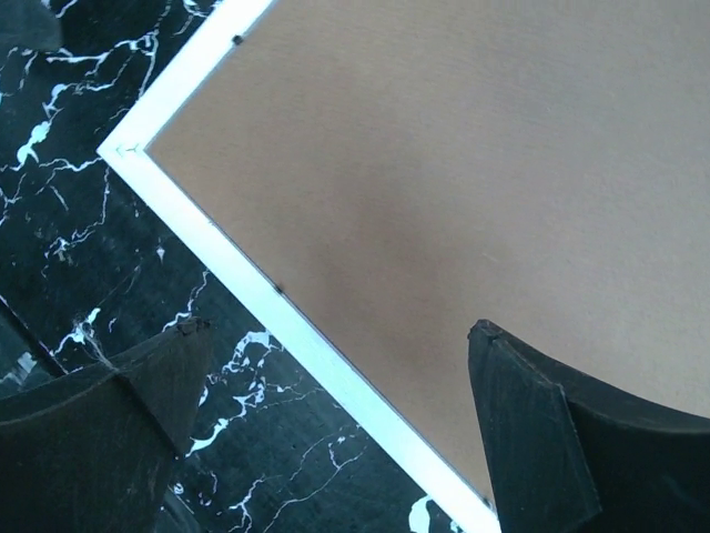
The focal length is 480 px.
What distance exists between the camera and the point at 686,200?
0.703 ft

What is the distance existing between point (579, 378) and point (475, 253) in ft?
0.458

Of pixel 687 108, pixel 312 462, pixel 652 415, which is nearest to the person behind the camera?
pixel 652 415

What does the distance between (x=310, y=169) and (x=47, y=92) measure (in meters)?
0.163

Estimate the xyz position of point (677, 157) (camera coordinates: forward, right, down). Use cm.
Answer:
(21.3, 14.5, -4.9)

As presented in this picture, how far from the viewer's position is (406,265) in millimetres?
235

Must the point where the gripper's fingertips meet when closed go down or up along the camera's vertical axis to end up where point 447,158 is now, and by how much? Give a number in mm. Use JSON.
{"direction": "up", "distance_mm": 70}

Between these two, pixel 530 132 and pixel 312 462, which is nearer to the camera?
pixel 530 132

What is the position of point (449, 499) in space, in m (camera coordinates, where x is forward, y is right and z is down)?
(0.241, 0.048, 0.118)

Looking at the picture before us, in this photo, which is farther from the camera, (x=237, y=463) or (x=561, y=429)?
(x=237, y=463)

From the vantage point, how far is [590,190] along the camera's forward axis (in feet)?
0.721

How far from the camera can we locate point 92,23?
0.862 feet

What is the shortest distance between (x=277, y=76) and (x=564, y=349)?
0.624 ft

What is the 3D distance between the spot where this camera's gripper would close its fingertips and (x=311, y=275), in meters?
0.094

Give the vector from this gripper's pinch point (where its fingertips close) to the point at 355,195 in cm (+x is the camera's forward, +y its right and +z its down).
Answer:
(8.5, 0.6, -5.3)

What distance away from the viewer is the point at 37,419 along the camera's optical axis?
72 millimetres

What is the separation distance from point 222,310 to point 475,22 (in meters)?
0.195

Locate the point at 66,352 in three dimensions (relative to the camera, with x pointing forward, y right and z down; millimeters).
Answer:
(288, -173, 52)

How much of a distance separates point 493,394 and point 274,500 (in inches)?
8.26

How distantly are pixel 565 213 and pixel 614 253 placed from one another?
2.9 centimetres

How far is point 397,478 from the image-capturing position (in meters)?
0.268

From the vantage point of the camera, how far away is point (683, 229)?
0.216m

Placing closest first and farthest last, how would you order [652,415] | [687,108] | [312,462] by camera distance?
[652,415] → [687,108] → [312,462]

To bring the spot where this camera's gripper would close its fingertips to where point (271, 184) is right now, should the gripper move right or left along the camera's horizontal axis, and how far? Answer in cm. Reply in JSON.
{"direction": "left", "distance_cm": 3.5}

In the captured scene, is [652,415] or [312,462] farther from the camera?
[312,462]

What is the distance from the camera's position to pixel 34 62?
10.62 inches

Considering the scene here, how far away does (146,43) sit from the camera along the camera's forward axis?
0.853ft
